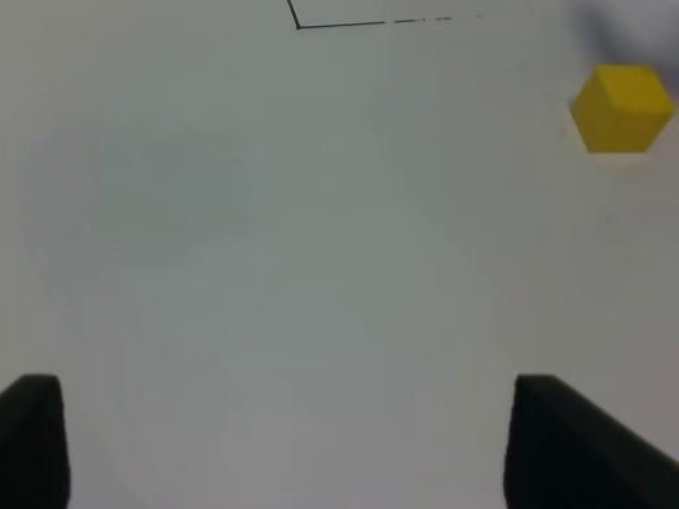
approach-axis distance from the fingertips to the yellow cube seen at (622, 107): 33.0 centimeters
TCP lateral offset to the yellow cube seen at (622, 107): right by 19.6 centimeters
